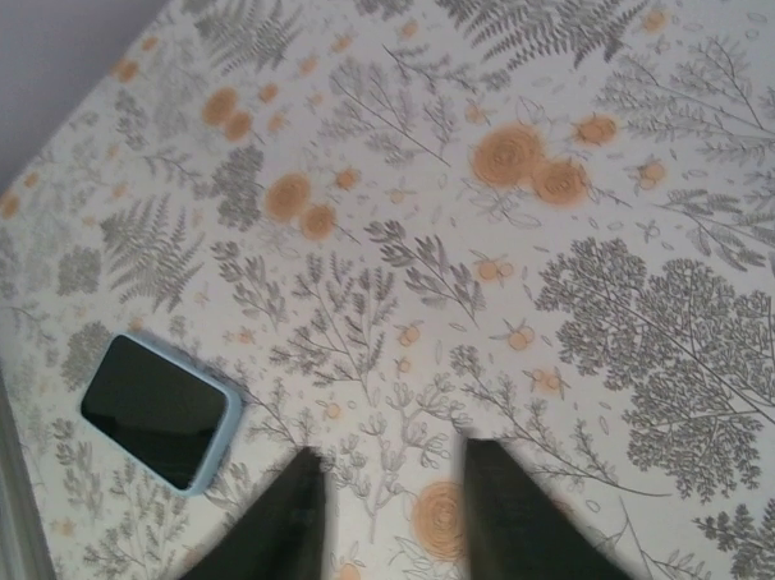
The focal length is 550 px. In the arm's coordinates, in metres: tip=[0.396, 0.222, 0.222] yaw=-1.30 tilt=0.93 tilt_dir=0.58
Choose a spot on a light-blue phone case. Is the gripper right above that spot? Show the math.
Light-blue phone case: pixel (230, 417)
Going straight down, the gripper lands at: (573, 510)
Error right in the picture ~ -0.215 m
Error up in the picture ~ 0.061 m
Picture right, in the arm's axes = (cos(yaw), sin(yaw)) = (cos(-1.30), sin(-1.30)) = (0.267, -0.964)
Picture up, in the arm's axes = (-sin(yaw), cos(yaw)) = (0.964, 0.267)
Move = error right * picture right + error up * picture up = -0.215 * (0.267, -0.964) + 0.061 * (0.964, 0.267) = (0.001, 0.224) m
Target = tip + move = (0.396, 0.222) + (0.001, 0.224) = (0.397, 0.446) m
Length of the move = sqrt(0.001**2 + 0.224**2) = 0.224 m
Lined up (within 0.02 m)? 0.224 >= 0.02, so no
